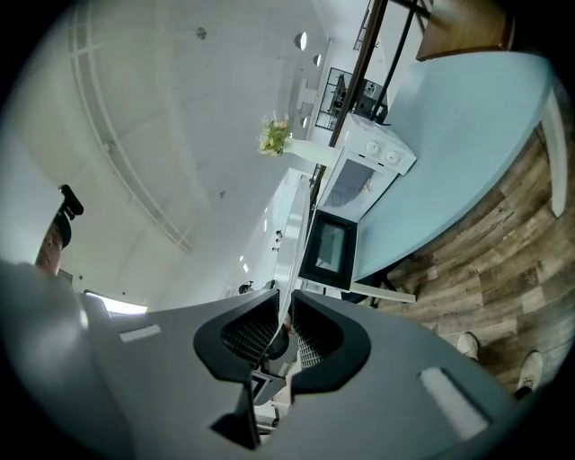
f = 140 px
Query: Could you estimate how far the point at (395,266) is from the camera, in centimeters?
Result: I'd estimate 101.1 centimeters.
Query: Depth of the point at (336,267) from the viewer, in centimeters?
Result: Close to 56.5 centimeters.
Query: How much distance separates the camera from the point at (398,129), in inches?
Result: Maybe 16.0 inches.
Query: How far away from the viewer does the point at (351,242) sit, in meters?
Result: Roughly 0.613 meters from the viewpoint.
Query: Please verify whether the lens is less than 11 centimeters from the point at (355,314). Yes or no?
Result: yes
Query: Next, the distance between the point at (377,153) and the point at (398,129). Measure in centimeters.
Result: I'd say 25.9 centimeters.
